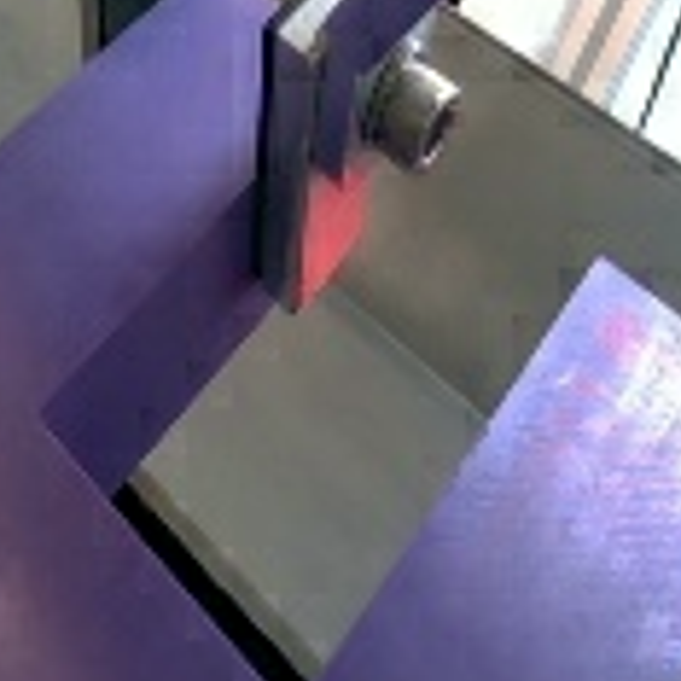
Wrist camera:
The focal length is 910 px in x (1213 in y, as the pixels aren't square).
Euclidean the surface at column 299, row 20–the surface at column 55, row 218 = 5.6 cm.
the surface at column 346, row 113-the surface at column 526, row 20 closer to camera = The surface at column 346, row 113.
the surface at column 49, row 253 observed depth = 17.2 cm.
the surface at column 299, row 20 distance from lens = 16.4 cm.
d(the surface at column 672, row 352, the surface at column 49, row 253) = 11.8 cm.
